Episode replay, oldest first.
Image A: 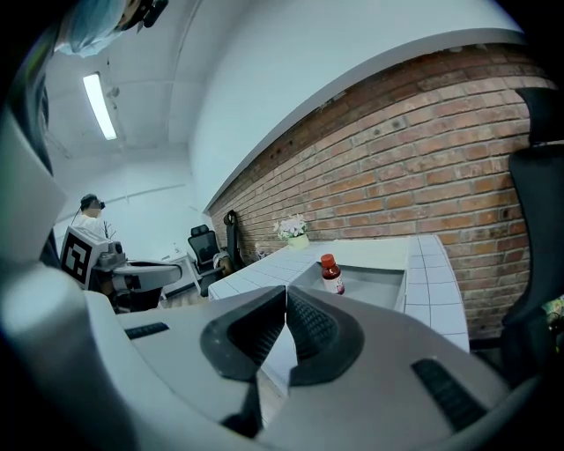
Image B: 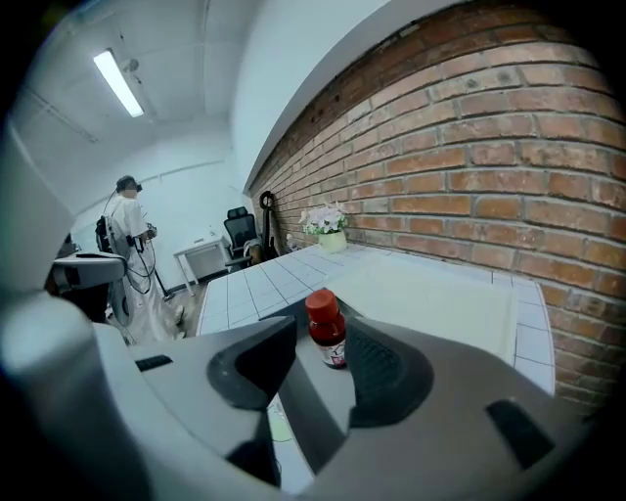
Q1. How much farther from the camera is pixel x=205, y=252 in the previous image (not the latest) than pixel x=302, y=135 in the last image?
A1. 1568 mm

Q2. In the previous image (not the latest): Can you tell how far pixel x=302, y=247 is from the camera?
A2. 728 mm

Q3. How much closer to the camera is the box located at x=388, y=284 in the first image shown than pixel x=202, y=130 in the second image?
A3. 1801 mm

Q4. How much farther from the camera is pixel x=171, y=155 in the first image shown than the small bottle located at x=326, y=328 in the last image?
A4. 2215 mm

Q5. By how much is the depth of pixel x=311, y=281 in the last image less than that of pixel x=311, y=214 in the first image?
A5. 381 mm

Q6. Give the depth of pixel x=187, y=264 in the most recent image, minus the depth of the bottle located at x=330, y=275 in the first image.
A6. 1962 mm

